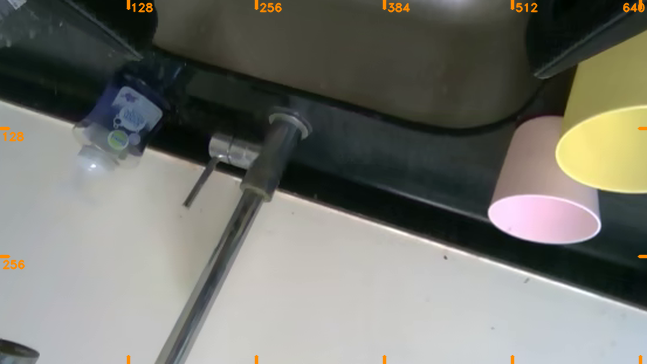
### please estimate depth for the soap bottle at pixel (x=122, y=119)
454 millimeters.

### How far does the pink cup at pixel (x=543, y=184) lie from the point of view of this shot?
269 millimeters.

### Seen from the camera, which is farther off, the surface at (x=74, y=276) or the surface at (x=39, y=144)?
The surface at (x=39, y=144).

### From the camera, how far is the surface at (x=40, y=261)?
479 millimeters.

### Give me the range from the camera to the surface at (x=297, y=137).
431 millimeters.

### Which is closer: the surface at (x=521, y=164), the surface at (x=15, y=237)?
The surface at (x=521, y=164).

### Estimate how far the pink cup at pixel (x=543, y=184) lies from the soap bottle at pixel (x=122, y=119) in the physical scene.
440 millimeters.

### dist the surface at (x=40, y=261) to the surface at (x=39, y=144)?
177 millimeters.

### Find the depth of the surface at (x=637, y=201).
344 millimeters.

